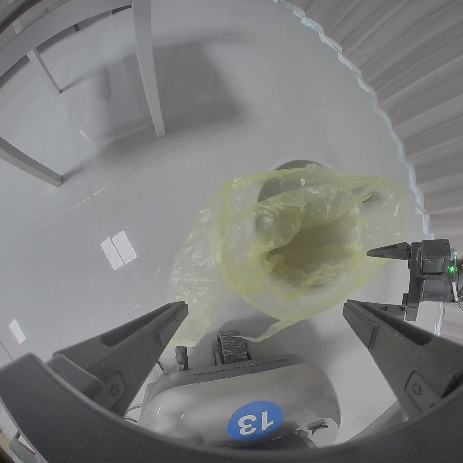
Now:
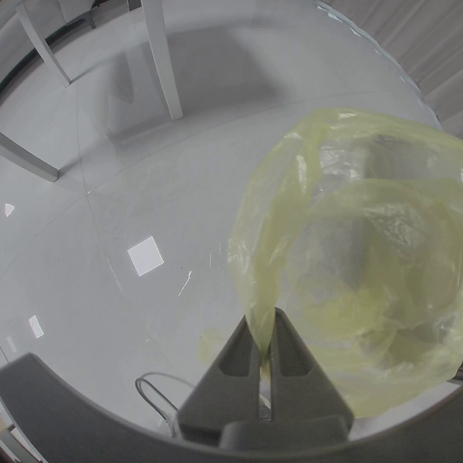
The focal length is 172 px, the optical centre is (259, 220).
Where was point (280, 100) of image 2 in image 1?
[242, 118]
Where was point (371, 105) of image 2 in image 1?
[322, 117]
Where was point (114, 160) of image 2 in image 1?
[112, 169]
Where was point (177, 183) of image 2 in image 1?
[164, 187]
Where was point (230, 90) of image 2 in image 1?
[202, 110]
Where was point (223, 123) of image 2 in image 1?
[197, 139]
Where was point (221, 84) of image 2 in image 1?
[195, 104]
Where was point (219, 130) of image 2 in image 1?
[194, 145]
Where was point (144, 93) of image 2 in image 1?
[132, 110]
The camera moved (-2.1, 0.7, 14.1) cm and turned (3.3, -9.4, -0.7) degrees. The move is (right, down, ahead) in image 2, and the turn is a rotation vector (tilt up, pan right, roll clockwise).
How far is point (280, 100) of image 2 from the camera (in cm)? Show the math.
Match in image 1: (242, 118)
Lens distortion: too large to triangulate
Depth by eye ~ 37.7 cm
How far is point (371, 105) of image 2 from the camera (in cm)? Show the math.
Match in image 1: (322, 117)
Lens distortion: too large to triangulate
Depth by eye ~ 46.4 cm
